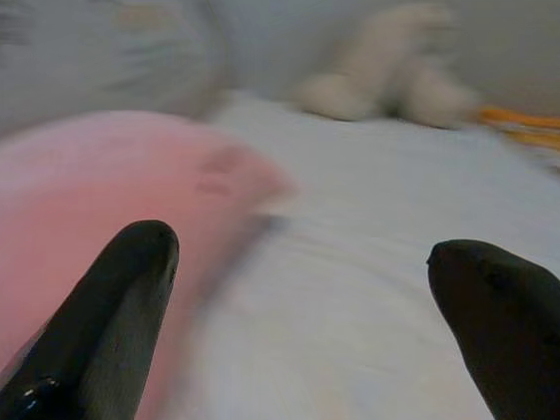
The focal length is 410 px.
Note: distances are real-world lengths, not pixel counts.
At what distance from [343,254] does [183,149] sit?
0.705ft

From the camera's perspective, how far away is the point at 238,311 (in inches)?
14.01

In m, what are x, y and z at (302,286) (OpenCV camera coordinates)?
(0.022, 0.076, 0.399)

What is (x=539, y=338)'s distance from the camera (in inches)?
2.62

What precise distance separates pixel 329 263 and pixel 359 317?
87 millimetres

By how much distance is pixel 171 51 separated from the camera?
2.616 ft

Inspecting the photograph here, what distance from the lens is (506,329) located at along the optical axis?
7.5 centimetres

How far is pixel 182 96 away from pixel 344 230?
0.481m

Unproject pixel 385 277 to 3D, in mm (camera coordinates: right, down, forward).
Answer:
(111, 72, 429)

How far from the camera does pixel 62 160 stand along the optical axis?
309mm

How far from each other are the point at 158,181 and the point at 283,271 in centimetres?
16.7

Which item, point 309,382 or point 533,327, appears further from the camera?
point 309,382

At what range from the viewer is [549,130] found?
107.0cm

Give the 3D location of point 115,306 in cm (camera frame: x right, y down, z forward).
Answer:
(-2.7, 1.6, 6.5)

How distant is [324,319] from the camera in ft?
1.177

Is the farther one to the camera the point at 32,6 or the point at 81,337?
the point at 32,6

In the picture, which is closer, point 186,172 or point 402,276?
point 186,172

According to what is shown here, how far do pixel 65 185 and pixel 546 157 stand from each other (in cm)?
94.6

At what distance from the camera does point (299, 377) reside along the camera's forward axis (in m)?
0.299

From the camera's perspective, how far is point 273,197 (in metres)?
0.474

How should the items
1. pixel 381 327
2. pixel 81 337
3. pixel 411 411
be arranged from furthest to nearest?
pixel 381 327 → pixel 411 411 → pixel 81 337

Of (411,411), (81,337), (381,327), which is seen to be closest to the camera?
(81,337)

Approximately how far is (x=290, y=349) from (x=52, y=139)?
264mm
